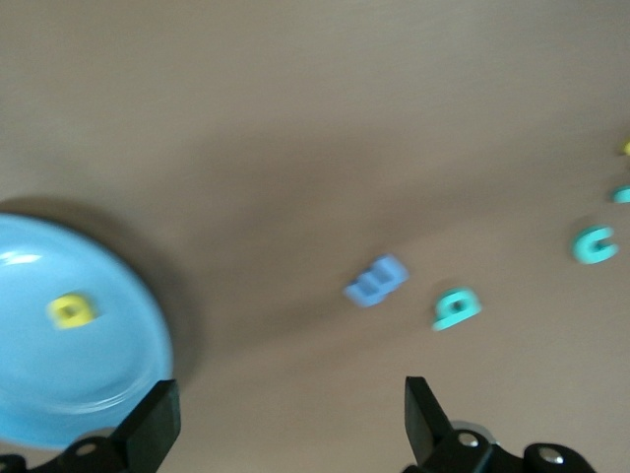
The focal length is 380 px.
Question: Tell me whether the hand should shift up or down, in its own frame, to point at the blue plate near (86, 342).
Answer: Down.

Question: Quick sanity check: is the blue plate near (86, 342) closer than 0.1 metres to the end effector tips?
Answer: No.

